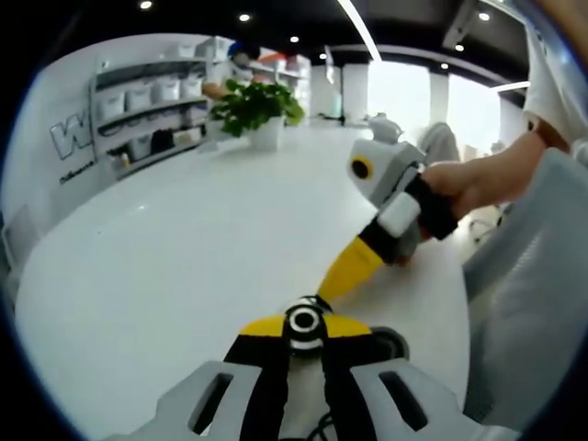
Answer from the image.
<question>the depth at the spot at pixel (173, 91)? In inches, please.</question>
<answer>~54.1 inches</answer>
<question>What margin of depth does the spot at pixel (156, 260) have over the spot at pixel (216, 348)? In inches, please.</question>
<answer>~3.2 inches</answer>
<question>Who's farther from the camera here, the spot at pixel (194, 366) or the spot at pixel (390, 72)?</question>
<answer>The spot at pixel (390, 72)</answer>
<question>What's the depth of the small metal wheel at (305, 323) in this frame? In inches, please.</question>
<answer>~4.5 inches</answer>
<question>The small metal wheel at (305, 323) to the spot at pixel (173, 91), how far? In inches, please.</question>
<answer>~93.5 inches</answer>
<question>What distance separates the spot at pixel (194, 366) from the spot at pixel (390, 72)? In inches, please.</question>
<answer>~223.7 inches</answer>
